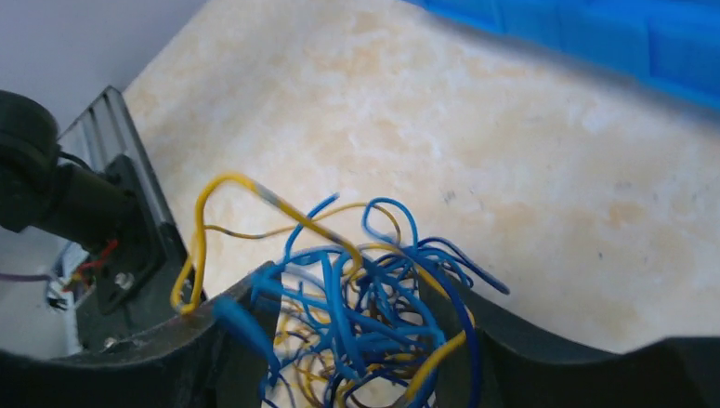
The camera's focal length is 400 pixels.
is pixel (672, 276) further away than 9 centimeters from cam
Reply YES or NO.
YES

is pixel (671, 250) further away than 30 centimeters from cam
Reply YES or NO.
NO

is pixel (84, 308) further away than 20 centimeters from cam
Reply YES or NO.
YES

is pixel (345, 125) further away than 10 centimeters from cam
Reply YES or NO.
YES

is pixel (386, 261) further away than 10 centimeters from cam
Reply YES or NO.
YES

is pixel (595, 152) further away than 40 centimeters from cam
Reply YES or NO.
NO

